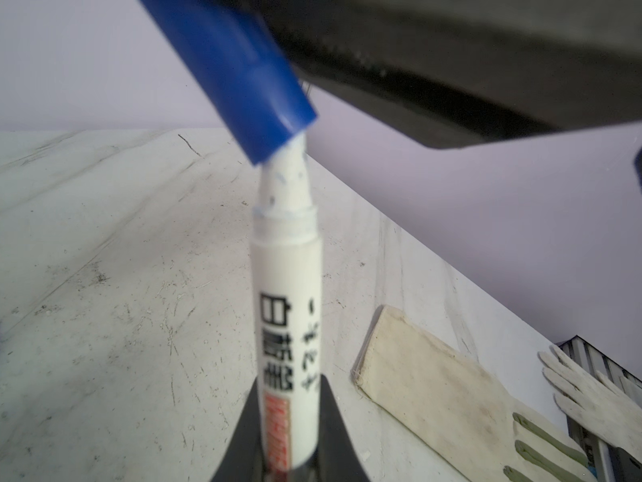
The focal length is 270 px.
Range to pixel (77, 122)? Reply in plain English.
From the viewpoint of this photo, pixel (77, 122) is 354 mm away.

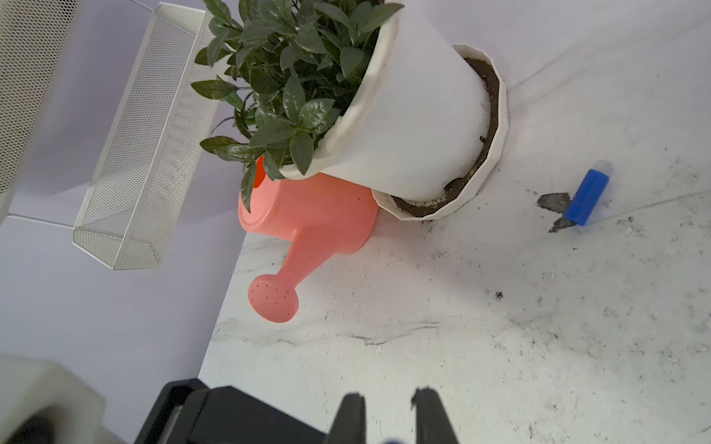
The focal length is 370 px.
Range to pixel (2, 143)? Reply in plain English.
From the viewpoint of this photo, pixel (2, 143) is 414 mm away.

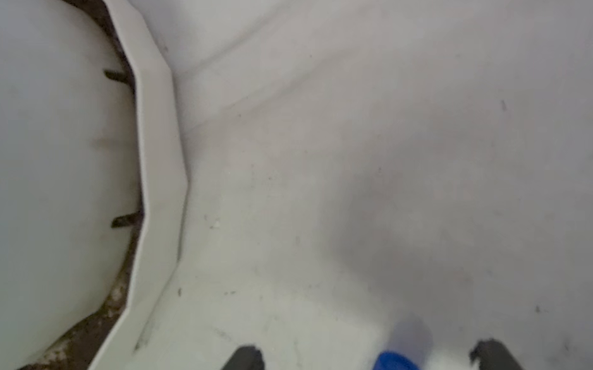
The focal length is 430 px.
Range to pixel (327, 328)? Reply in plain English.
From the viewpoint of this photo, pixel (327, 328) is 129 mm away.

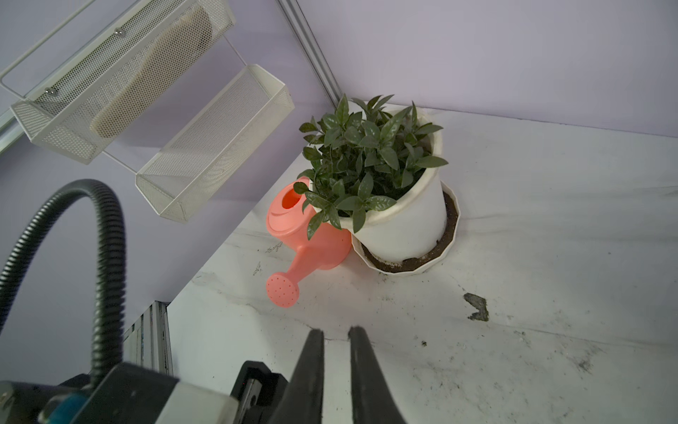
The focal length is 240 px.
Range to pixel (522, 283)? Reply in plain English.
From the viewpoint of this photo, pixel (522, 283) is 263 mm away.

